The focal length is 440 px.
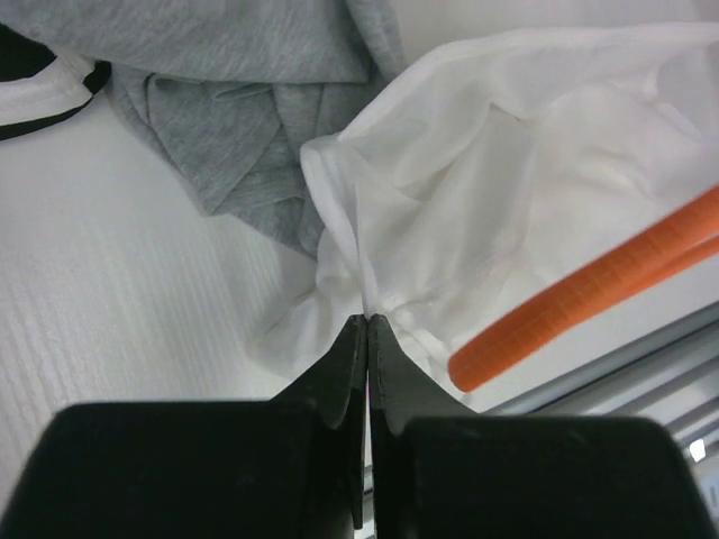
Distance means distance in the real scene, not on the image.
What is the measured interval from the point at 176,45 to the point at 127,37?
0.02 m

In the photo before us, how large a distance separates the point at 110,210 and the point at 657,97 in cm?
30.1

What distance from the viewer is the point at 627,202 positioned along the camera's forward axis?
0.25 m

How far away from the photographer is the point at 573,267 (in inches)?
10.00

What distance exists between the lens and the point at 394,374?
0.307ft

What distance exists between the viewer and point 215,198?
0.649 feet

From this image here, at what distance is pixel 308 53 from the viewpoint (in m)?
0.17

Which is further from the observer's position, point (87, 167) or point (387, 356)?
point (87, 167)

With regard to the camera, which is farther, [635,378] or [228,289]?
[635,378]

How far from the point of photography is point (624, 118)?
0.793 ft

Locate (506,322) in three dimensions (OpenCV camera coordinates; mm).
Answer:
(44, 17, 138)

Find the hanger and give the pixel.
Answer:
[584, 299]

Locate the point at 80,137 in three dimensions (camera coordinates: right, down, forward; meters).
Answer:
(-0.124, -0.058, 0.189)

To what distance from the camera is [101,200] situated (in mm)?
194

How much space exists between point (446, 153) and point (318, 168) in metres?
0.06

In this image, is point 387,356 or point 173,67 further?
point 173,67

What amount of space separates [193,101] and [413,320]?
13.6 centimetres

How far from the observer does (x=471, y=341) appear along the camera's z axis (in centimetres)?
14.5
